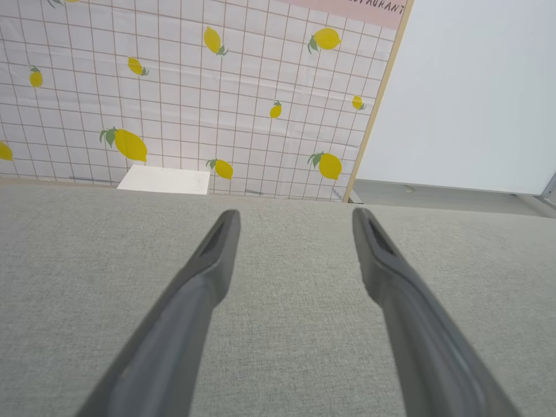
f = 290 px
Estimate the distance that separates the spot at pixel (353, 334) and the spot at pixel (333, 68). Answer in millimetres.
721 mm

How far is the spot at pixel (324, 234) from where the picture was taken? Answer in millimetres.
335 mm

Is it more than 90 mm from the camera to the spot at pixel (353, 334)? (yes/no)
yes

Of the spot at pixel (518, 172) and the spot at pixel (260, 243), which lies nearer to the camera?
the spot at pixel (260, 243)

